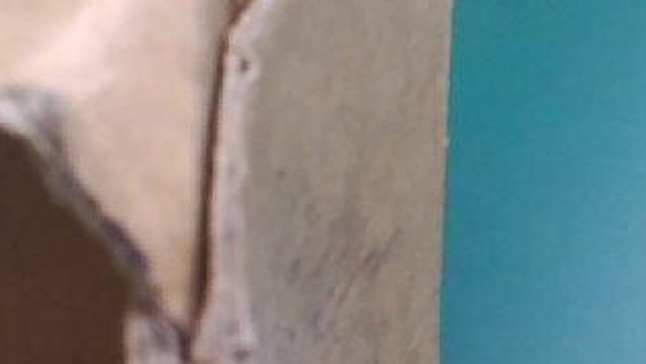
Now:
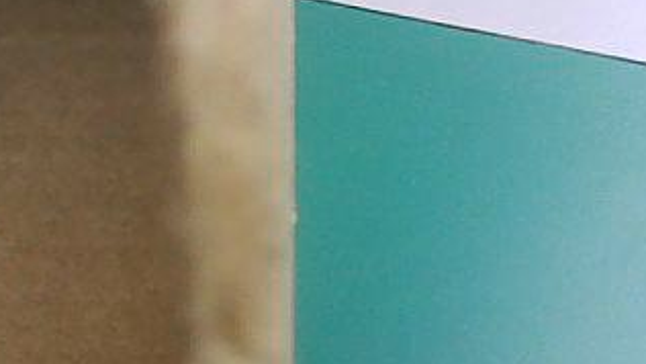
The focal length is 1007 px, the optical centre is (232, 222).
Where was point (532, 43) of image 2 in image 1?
out of view
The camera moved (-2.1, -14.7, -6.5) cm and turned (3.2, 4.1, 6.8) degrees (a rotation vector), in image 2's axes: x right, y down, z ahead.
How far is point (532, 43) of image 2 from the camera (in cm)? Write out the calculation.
In image 1: out of view, so can't triangulate
Depth: about 52.1 cm
